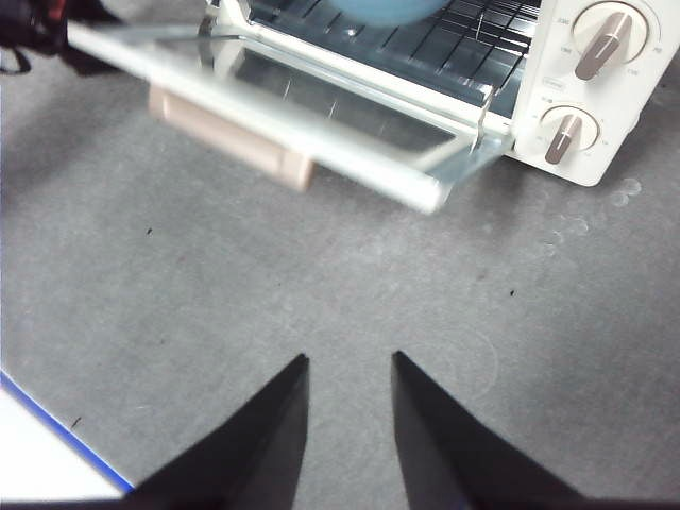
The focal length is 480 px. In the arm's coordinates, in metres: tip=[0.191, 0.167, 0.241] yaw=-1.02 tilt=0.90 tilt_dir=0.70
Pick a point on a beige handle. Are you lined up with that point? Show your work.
Beige handle: at (282, 164)
Going straight down, the gripper lands at: (406, 463)
Error right in the image ≈ -0.055 m
Error up in the image ≈ 0.145 m
Image right, in the arm's axes = (cos(yaw), sin(yaw)) = (cos(-1.02), sin(-1.02)) = (0.523, -0.852)
Image up, in the arm's axes = (-sin(yaw), cos(yaw)) = (0.852, 0.523)
Move = error right * image right + error up * image up = -0.055 * (0.523, -0.852) + 0.145 * (0.852, 0.523) = (0.095, 0.123) m
Target = tip + move = (0.191, 0.167) + (0.095, 0.123) = (0.286, 0.290) m
Distance to move = sqrt(0.095^2 + 0.123^2) = 0.155 m
Lined up (within 0.02 m)? 0.155 >= 0.02, so no
